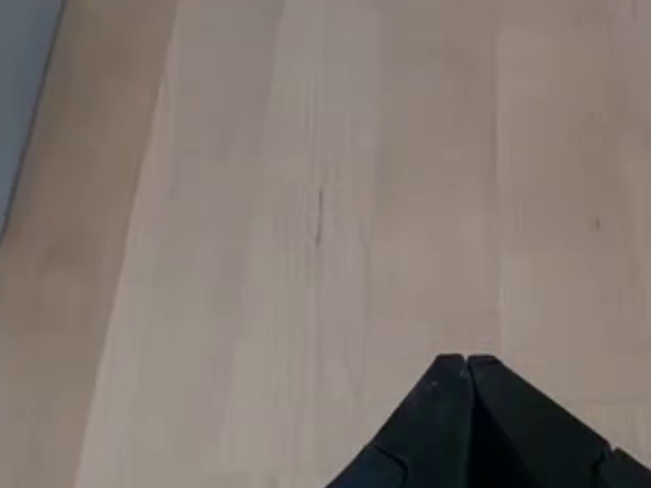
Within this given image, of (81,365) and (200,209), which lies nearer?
(81,365)

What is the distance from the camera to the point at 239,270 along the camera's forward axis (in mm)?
262

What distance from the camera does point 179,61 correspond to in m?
0.308

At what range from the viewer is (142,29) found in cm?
31.9

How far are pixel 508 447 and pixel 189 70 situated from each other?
261 millimetres

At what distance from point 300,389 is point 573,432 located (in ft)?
0.557

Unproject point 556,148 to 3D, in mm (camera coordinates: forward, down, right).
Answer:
(263, -36, 88)

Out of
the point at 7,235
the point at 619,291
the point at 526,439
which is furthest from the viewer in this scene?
the point at 7,235

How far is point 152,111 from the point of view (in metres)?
0.299

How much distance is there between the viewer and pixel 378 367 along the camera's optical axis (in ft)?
0.780

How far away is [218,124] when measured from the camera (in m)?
0.291

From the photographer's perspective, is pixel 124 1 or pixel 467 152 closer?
pixel 467 152

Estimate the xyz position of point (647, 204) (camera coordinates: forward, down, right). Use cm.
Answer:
(24.8, -1.4, 11.8)

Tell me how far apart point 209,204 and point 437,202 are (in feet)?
0.287

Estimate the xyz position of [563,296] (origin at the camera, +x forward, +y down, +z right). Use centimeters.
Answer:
(23.8, 1.8, 8.3)

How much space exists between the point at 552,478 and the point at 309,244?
20.0 cm

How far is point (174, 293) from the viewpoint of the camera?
0.857 feet

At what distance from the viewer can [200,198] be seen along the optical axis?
27.7 cm

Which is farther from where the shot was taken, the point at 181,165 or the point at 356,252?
the point at 181,165

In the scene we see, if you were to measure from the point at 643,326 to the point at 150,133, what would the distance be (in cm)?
20.3

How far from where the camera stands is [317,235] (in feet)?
0.863

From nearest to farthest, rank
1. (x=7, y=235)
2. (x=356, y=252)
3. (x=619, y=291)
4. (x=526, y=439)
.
(x=526, y=439)
(x=619, y=291)
(x=356, y=252)
(x=7, y=235)

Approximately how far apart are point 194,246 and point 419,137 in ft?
0.315
